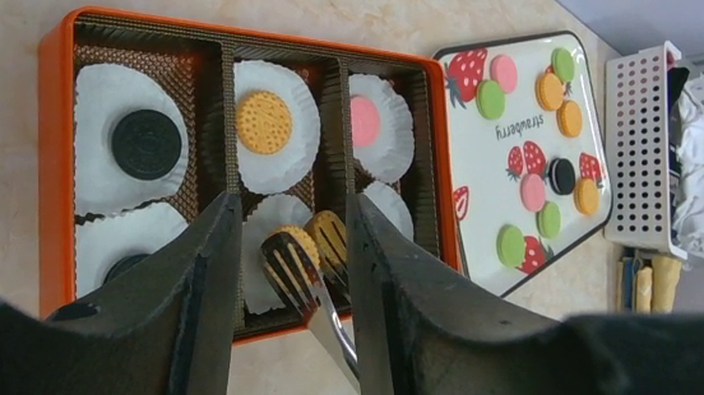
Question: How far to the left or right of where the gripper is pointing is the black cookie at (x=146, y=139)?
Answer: 95 millimetres left

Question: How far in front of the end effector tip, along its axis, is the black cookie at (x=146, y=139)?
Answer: 146 millimetres

